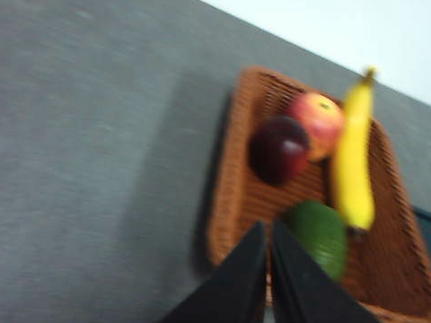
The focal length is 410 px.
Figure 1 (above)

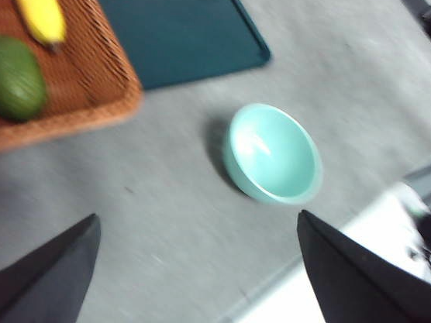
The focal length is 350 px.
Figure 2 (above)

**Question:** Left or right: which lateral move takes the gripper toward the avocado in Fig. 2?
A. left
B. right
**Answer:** A

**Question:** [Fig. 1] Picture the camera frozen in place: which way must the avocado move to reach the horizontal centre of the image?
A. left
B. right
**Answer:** A

